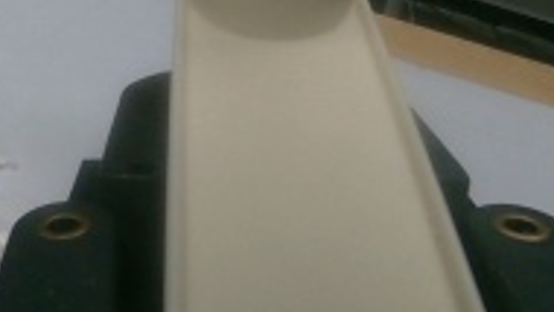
Between pixel x=421, y=179 and pixel x=424, y=100, the object deeper in the scene is pixel x=424, y=100.
Between pixel x=479, y=147 and pixel x=313, y=269, the one more in the foreground is pixel x=313, y=269.
The brush at x=301, y=240 has a depth from the camera of 3 inches.
The distance between the camera and pixel x=10, y=56 comes out to 13 inches.
